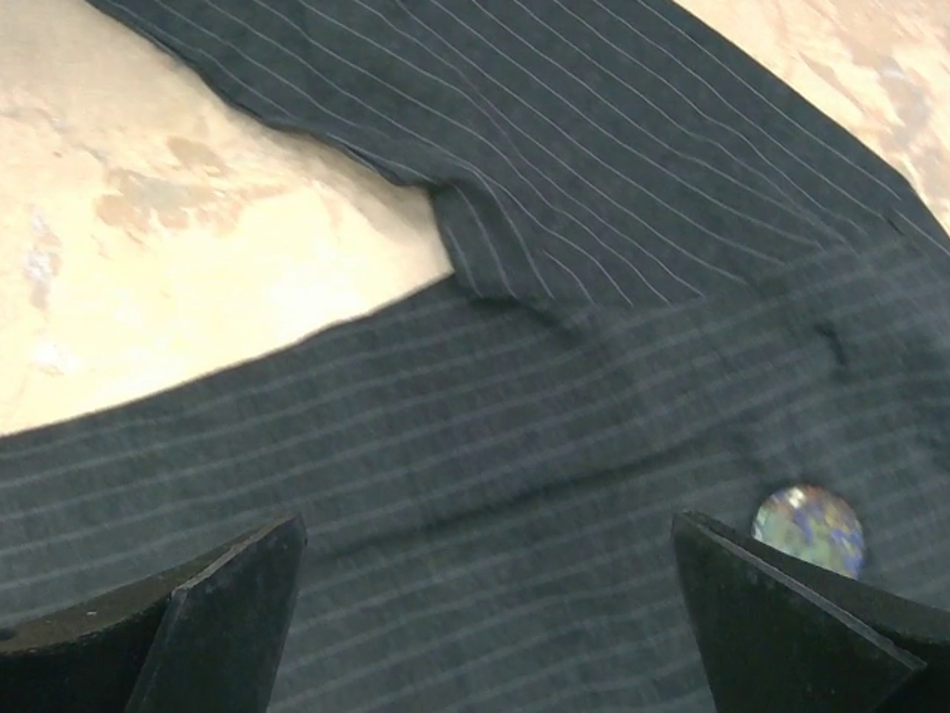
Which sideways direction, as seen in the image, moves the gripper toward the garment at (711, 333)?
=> Right
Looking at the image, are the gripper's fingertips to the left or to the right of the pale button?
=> Left
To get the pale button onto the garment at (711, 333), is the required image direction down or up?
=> Up
